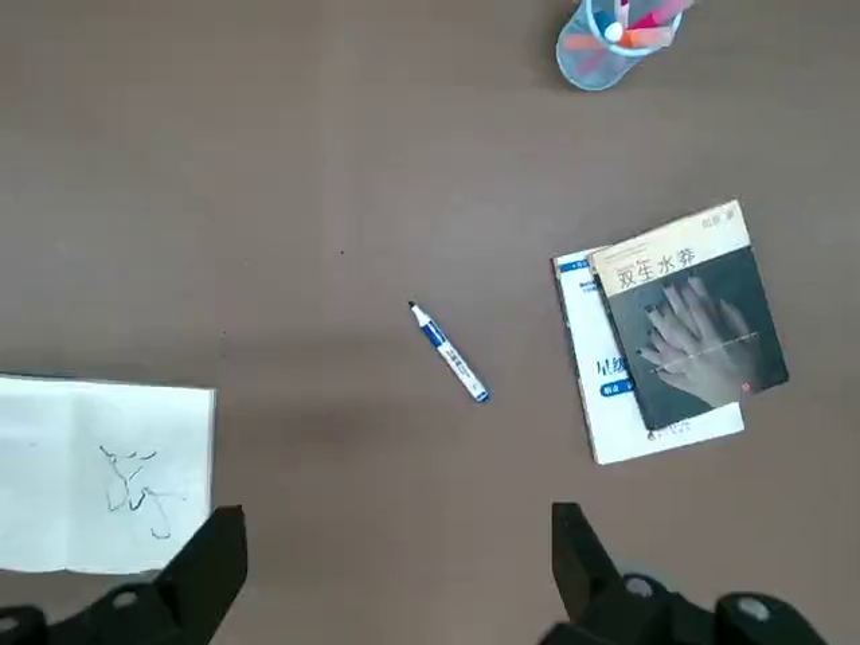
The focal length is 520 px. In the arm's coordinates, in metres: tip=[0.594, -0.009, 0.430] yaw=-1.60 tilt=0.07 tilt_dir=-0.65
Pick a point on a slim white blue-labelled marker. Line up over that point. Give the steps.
Slim white blue-labelled marker: pixel (427, 325)
Spot straight below the gripper: (410, 350)
Error right in the image ≈ 0.018 m
Error up in the image ≈ 0.029 m
Image right, in the arm's axes = (cos(yaw), sin(yaw)) = (cos(-1.60), sin(-1.60)) = (-0.029, -1.000)
Image up, in the arm's axes = (-sin(yaw), cos(yaw)) = (1.000, -0.029)
Move = error right × image right + error up × image up = 0.018 × (-0.029, -1.000) + 0.029 × (1.000, -0.029) = (0.028, -0.019) m
Target = tip + move = (0.594, -0.009) + (0.028, -0.019) = (0.622, -0.028) m
Length of the move = √(0.028² + (-0.019)²) = 0.034 m
Lined up to begin with (within 0.02 m)? 0.034 ≥ 0.02, so no
